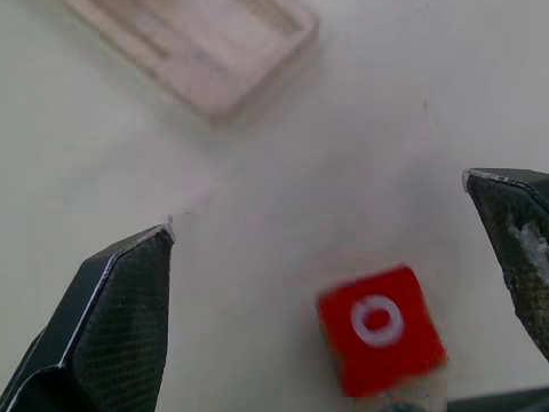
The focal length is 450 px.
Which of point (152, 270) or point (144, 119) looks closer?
point (152, 270)

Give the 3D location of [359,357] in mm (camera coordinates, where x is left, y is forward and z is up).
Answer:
(-22, 115, -39)

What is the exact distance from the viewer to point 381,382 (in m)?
0.114

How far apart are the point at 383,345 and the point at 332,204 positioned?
0.047 metres

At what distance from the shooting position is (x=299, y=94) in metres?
0.158

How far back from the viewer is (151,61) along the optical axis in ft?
0.514

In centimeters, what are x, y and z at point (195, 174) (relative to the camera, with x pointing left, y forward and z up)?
(2.6, 14.7, 1.0)

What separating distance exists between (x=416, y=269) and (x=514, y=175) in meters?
0.053

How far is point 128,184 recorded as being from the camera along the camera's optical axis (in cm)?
14.5

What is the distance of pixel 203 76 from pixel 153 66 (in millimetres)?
18

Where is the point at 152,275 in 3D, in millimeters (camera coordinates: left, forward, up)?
(24, 90, -14)

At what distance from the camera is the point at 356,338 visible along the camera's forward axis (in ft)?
0.382

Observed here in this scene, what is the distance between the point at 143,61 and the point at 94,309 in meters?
0.112

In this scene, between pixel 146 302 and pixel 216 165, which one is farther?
pixel 216 165

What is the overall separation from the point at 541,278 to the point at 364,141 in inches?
3.42

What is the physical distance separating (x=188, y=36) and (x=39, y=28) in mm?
53

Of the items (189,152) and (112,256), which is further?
(189,152)

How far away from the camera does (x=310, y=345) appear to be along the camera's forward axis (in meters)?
0.124

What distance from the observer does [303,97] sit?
0.158 metres

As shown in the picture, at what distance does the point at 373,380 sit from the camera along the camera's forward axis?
0.374ft

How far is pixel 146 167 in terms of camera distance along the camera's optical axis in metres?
0.147
